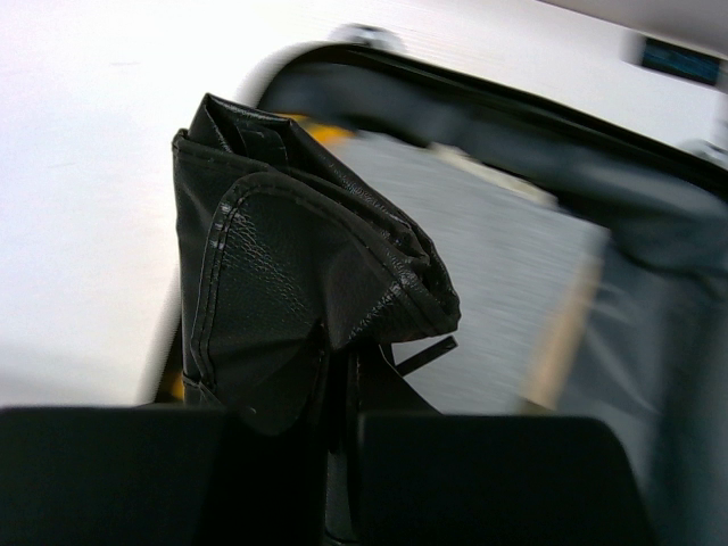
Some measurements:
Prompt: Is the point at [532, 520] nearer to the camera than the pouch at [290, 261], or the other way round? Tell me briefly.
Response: Pretty sure it's the point at [532, 520].

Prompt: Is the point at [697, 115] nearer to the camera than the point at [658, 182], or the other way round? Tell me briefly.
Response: Pretty sure it's the point at [658, 182].

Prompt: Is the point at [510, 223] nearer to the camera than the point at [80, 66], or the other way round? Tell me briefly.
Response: Pretty sure it's the point at [510, 223].

